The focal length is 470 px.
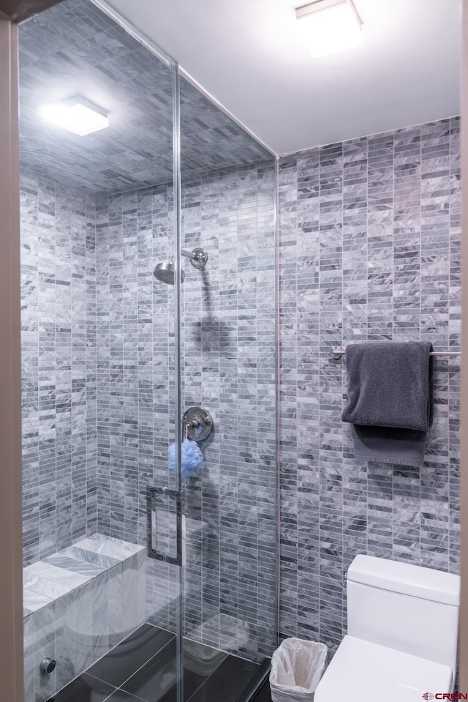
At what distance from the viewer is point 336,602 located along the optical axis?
218 centimetres

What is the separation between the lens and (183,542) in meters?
1.74

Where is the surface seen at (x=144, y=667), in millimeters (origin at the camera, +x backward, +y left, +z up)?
(-1503, 286, -1011)

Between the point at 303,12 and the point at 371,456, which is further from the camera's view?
the point at 371,456

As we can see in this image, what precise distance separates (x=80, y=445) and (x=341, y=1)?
55.0 inches

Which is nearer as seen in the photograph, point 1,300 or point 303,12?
point 1,300

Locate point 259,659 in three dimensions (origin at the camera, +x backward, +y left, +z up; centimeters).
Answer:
(-224, -12, -147)

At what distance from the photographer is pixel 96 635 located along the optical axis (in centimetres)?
134

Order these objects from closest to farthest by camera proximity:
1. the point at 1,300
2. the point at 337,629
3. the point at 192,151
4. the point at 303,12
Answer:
1. the point at 1,300
2. the point at 303,12
3. the point at 192,151
4. the point at 337,629

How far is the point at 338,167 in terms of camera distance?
217 centimetres

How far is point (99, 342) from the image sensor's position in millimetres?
1352

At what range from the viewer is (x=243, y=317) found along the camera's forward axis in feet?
7.09

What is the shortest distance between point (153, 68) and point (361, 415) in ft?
4.98

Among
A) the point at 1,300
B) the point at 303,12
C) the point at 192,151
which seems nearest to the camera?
the point at 1,300

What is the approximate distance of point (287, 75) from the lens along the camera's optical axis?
64.2 inches

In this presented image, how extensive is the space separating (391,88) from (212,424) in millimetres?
1471

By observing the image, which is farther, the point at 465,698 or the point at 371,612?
the point at 371,612

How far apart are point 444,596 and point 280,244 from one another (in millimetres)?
1646

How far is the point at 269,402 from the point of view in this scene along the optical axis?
2.28 metres

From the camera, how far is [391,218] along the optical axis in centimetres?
206

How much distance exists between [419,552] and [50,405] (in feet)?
5.48

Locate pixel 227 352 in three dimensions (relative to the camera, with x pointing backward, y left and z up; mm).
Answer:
(-2096, 28, -7)

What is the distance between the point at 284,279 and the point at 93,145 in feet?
3.94
